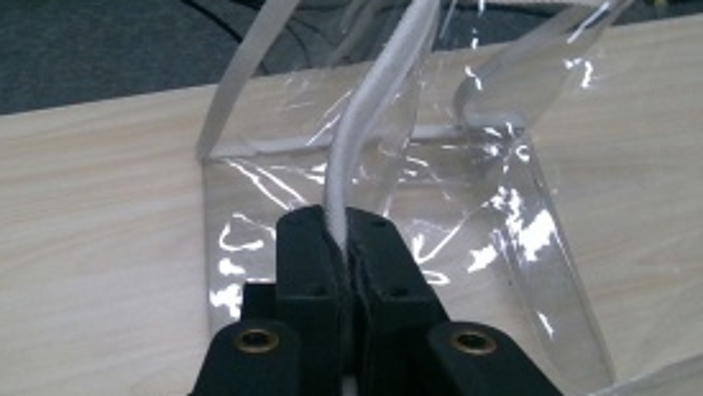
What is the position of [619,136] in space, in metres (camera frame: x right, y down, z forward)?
(0.167, -0.038, 0.373)

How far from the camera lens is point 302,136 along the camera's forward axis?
1.118 ft

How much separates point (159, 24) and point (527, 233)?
3.763ft

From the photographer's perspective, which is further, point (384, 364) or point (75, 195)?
point (75, 195)

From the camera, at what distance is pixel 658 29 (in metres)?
0.433

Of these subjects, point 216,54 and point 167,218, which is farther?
point 216,54

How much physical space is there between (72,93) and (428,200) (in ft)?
3.393

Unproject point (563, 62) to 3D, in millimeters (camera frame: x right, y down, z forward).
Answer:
(142, -91, 402)

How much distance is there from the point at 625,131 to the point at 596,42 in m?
0.079

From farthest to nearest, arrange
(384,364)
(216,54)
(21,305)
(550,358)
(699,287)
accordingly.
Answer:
(216,54), (699,287), (550,358), (21,305), (384,364)

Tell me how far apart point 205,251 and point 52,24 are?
117.9 cm

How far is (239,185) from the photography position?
31.7 centimetres

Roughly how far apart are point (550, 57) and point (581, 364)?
0.701ft

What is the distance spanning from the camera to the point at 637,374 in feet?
0.955

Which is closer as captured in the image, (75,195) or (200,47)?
(75,195)

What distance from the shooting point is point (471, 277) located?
0.307 meters

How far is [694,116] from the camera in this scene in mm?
390

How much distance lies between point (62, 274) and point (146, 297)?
4.7 centimetres

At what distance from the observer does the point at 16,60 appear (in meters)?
1.144

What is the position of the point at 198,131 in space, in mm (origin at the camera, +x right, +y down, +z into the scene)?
(-94, -41, 333)

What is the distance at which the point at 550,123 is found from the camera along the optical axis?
371 millimetres

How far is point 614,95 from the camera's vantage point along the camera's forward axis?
392 millimetres

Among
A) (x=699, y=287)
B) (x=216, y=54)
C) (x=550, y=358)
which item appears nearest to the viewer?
(x=550, y=358)
